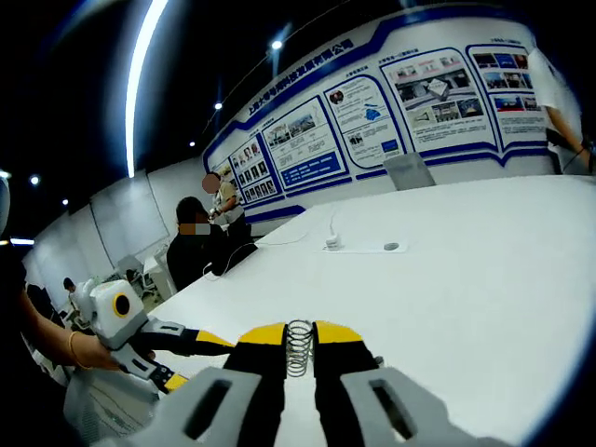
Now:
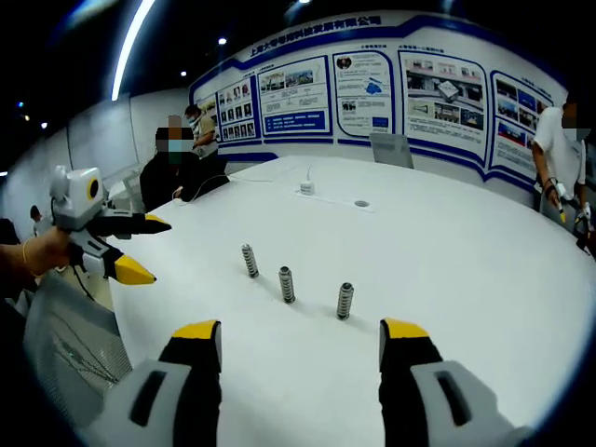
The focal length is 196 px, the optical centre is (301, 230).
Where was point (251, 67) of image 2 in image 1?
[254, 125]
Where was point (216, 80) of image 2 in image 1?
[225, 145]
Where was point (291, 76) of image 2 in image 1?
[293, 125]
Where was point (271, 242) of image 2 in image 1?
[304, 313]
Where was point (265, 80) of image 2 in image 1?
[271, 135]
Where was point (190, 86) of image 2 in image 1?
[202, 154]
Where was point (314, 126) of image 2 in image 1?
[329, 169]
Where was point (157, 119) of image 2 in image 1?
[179, 190]
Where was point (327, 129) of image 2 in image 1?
[343, 169]
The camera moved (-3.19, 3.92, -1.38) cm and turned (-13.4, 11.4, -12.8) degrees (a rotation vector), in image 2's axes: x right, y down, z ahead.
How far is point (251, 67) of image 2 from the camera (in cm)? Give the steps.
In image 1: (254, 125)
Lens distortion: too large to triangulate
Depth by eye: about 220.0 cm
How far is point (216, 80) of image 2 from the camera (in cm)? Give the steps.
In image 1: (225, 145)
Lens distortion: too large to triangulate
Depth by eye: about 269.9 cm
